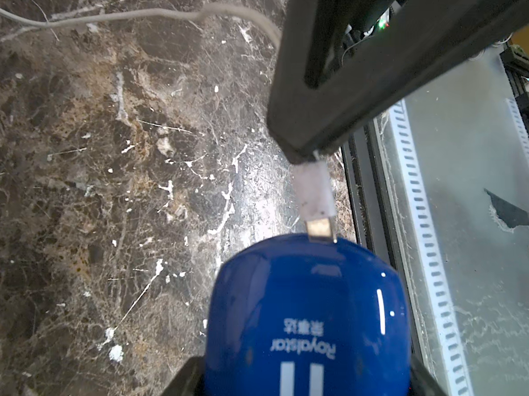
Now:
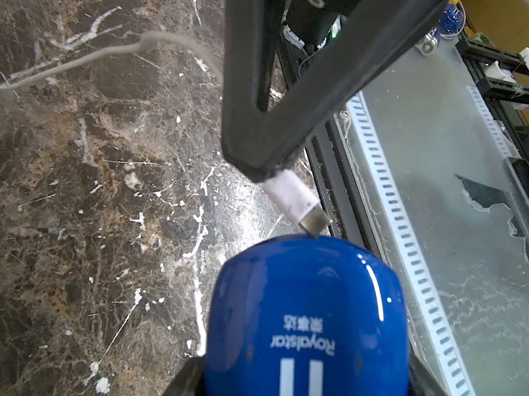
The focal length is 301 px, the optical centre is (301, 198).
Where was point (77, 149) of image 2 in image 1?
[112, 104]
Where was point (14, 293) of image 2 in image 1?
[36, 245]
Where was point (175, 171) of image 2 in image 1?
[208, 142]
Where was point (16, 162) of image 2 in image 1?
[49, 109]
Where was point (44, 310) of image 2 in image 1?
[65, 267]
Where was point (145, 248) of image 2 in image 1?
[171, 218]
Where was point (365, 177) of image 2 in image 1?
[396, 179]
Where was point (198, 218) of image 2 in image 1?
[226, 195]
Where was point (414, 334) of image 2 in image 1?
[426, 347]
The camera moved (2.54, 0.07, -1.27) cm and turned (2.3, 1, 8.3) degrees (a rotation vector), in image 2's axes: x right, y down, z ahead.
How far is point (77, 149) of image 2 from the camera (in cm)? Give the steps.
Match in image 1: (112, 104)
Lens distortion: small, but non-square pixels can throw off triangulation
Estimated depth ≈ 25.1 cm
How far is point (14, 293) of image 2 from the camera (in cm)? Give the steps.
Match in image 1: (36, 245)
Lens distortion: small, but non-square pixels can throw off triangulation
Estimated depth ≈ 19.9 cm
